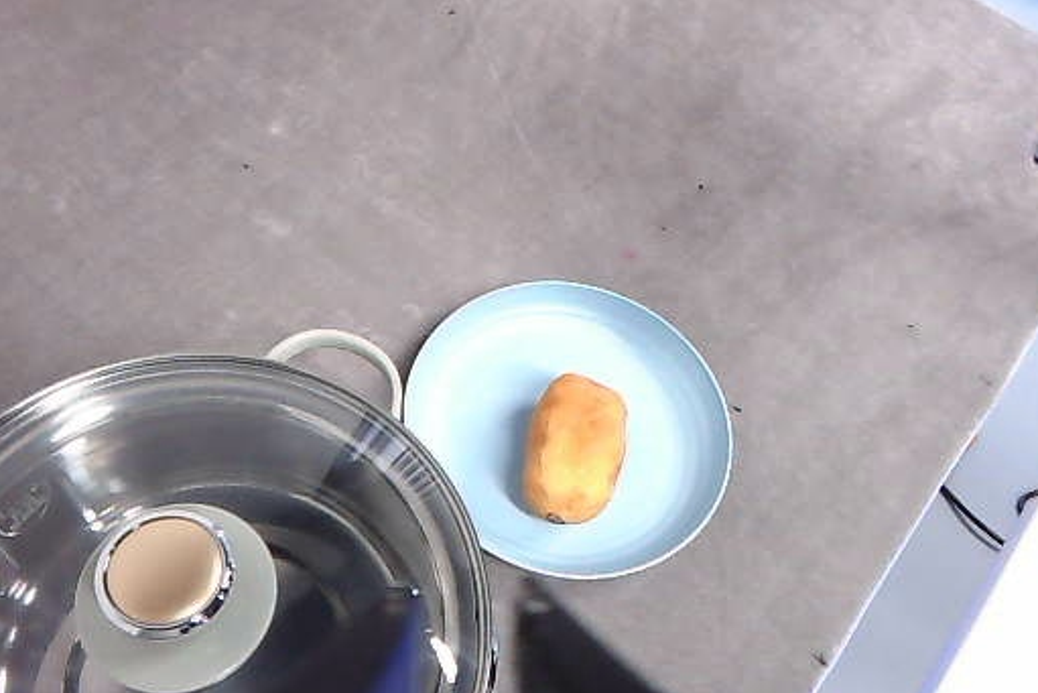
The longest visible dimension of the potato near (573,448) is 8.5 centimetres.
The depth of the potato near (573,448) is 51.1 centimetres.
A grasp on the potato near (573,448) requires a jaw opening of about 5.7 centimetres.
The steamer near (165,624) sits 31.3 centimetres from the camera.
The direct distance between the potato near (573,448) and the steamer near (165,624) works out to 26.1 centimetres.
